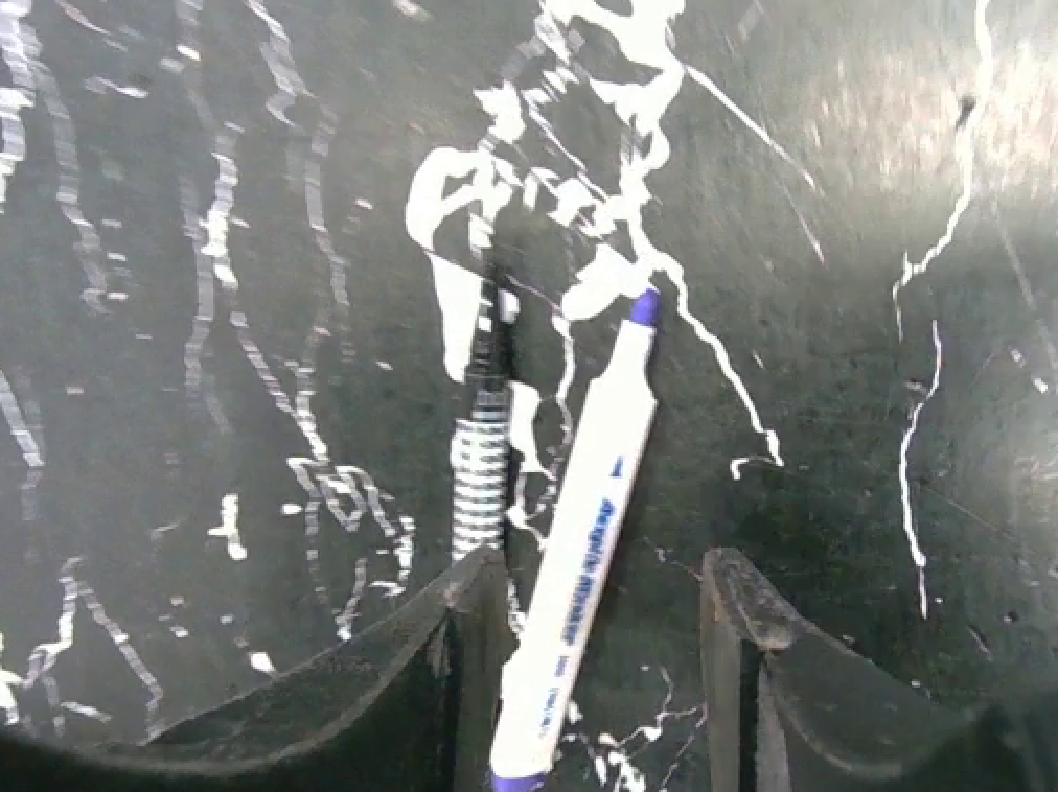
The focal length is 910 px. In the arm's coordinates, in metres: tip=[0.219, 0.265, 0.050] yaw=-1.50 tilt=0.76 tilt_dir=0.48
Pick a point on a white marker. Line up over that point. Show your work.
White marker: at (582, 540)
Where the gripper would land: (666, 521)
Offset right in the picture ≈ -0.013 m
Offset up in the picture ≈ -0.003 m
Picture right, in the arm's axes = (cos(yaw), sin(yaw)) = (cos(-1.50), sin(-1.50)) = (0.071, -0.997)
Picture up, in the arm's axes = (-sin(yaw), cos(yaw)) = (0.997, 0.071)
Move = offset right × picture right + offset up × picture up = -0.013 × (0.071, -0.997) + (-0.003) × (0.997, 0.071) = (-0.004, 0.013) m
Goal = tip + move = (0.219, 0.265) + (-0.004, 0.013) = (0.215, 0.278) m
Distance to move = √((-0.004)² + 0.013²) = 0.014 m
Lined up before the move (within 0.02 m)? 0.014 < 0.02, so yes
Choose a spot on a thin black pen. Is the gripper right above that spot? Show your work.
Thin black pen: at (479, 464)
Where the gripper would land: (666, 521)
Offset right in the picture ≈ -0.036 m
Offset up in the picture ≈ 0.011 m
Picture right, in the arm's axes = (cos(yaw), sin(yaw)) = (cos(-1.50), sin(-1.50)) = (0.071, -0.997)
Picture up, in the arm's axes = (-sin(yaw), cos(yaw)) = (0.997, 0.071)
Move = offset right × picture right + offset up × picture up = -0.036 × (0.071, -0.997) + 0.011 × (0.997, 0.071) = (0.008, 0.037) m
Goal = tip + move = (0.219, 0.265) + (0.008, 0.037) = (0.227, 0.302) m
Distance to move = √(0.008² + 0.037²) = 0.038 m
Lined up (within 0.02 m)? 0.038 ≥ 0.02, so no
